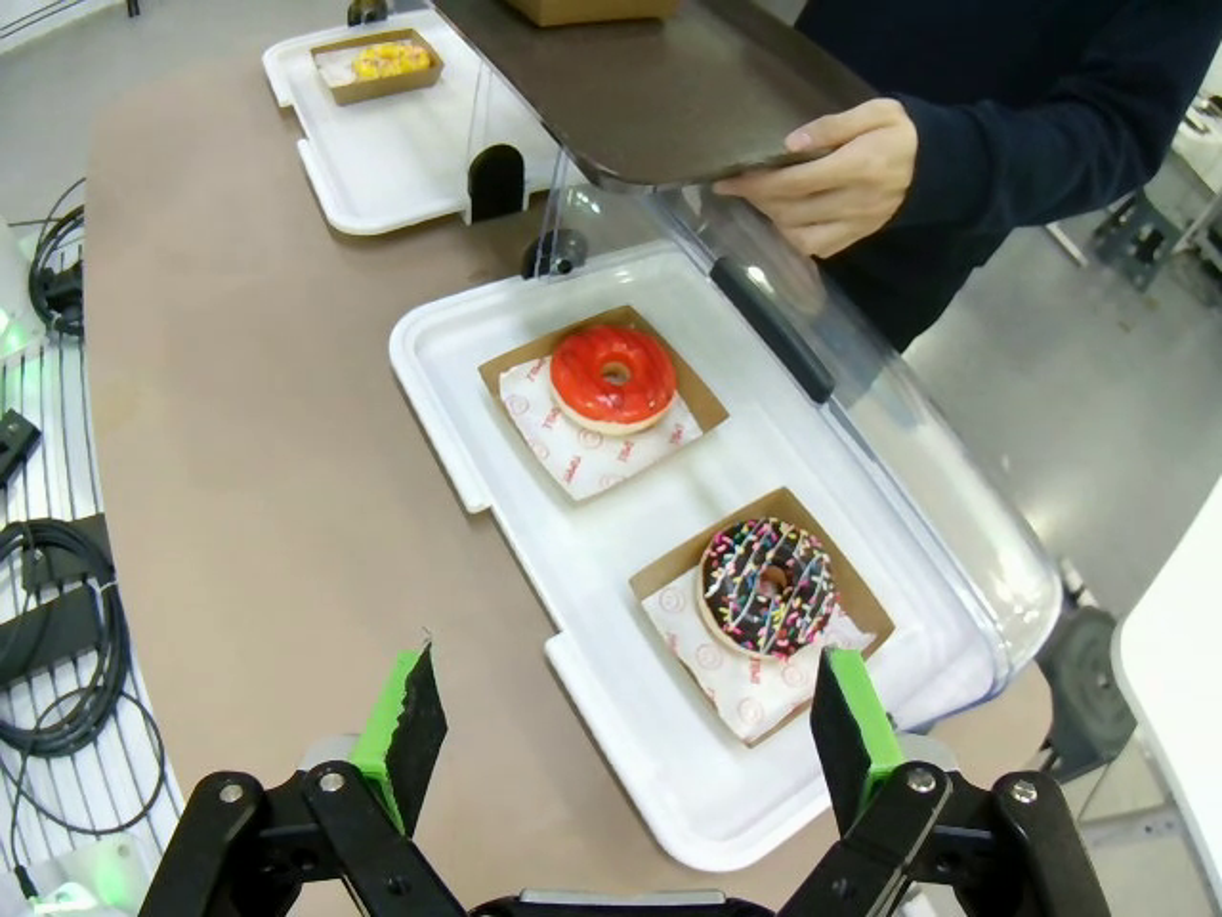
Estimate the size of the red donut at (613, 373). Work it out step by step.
True size ≈ 9.3 cm
Opposite edges: (550, 380), (676, 380)
Size in the image = 676 − 550 = 126 px
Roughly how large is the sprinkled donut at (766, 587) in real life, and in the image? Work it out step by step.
True size ≈ 9.2 cm
Opposite edges: (709, 546), (823, 626)
Size in the image = √((823 − 709)² + (626 − 546)²) = 139 px
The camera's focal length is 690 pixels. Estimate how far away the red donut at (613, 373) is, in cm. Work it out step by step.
Depth = focal length × true size ÷ size in the image = 690 × 9.3 ÷ 126 = 50.9 cm
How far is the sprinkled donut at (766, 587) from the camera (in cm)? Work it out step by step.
Depth = focal length × true size ÷ size in the image = 690 × 9.2 ÷ 139 = 45.7 cm
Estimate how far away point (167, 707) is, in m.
0.363
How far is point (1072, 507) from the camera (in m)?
1.811
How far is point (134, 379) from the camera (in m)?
0.474
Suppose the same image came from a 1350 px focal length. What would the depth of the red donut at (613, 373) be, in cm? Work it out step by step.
Depth = focal length × true size ÷ size in the image = 1350 × 9.3 ÷ 126 = 99.6 cm
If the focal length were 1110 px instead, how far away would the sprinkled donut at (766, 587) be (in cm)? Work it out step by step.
Depth = focal length × true size ÷ size in the image = 1110 × 9.2 ÷ 139 = 73.5 cm
